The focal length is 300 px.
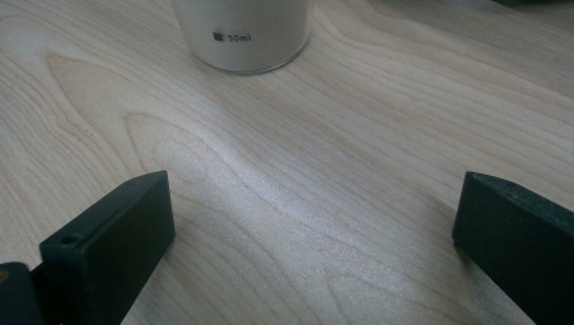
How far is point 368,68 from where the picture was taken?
129 mm

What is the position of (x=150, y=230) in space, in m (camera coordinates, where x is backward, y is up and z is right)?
(-0.072, -0.017, -0.033)

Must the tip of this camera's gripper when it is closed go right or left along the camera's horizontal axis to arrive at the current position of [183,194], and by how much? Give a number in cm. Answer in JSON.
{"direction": "left", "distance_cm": 4.4}

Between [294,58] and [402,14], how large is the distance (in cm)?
6.2

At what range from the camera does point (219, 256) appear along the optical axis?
0.092m

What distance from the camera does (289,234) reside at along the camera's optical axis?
9.5 cm

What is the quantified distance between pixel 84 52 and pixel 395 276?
0.161 meters

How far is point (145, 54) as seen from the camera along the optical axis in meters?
0.135

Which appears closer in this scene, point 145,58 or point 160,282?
point 160,282

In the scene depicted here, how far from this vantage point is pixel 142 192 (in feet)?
0.226

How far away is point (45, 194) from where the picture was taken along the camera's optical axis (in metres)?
0.103

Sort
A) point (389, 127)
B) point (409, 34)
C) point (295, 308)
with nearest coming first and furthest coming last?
1. point (295, 308)
2. point (389, 127)
3. point (409, 34)

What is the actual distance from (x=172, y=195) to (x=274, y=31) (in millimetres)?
72

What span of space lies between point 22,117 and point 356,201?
13.6 centimetres

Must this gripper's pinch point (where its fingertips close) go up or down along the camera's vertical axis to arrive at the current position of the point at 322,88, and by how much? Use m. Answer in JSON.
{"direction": "up", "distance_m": 0.037}

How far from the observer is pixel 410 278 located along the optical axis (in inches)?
3.47

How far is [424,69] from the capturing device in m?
0.128

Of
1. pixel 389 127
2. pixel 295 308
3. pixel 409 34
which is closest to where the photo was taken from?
pixel 295 308

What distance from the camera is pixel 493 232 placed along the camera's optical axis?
6.8 cm

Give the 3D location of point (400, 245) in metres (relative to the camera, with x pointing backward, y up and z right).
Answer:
(-0.093, -0.026, 0.036)

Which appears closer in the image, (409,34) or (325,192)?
(325,192)

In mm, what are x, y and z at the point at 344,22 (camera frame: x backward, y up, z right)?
(-143, 68, 28)

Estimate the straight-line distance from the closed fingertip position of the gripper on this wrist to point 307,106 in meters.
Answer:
0.030

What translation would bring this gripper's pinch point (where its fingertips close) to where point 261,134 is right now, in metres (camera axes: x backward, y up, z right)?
(-0.001, 0.017, -0.018)

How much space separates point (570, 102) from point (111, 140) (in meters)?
0.183

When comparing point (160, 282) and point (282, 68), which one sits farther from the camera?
point (282, 68)

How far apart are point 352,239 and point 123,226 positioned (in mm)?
65
